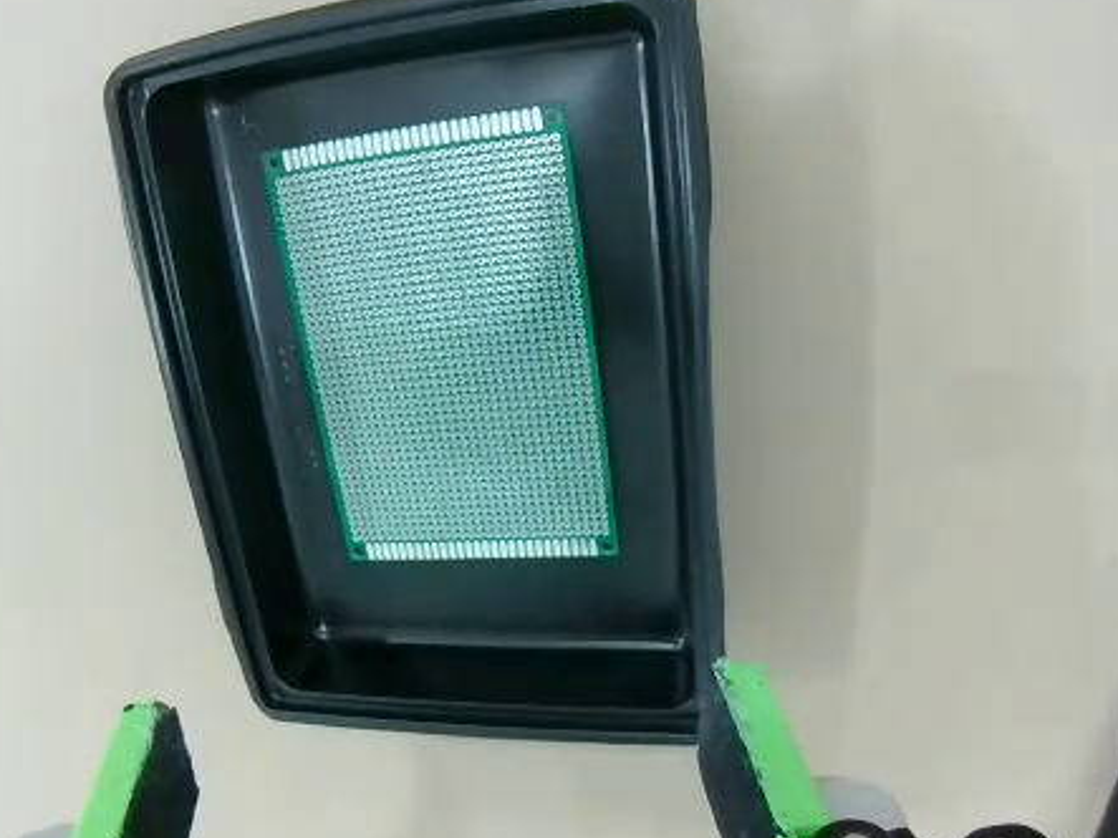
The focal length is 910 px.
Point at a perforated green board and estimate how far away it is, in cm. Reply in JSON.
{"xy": [447, 334], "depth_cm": 23.2}
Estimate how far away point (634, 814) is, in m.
0.28
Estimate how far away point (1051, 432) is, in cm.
20.5
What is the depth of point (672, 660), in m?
0.25
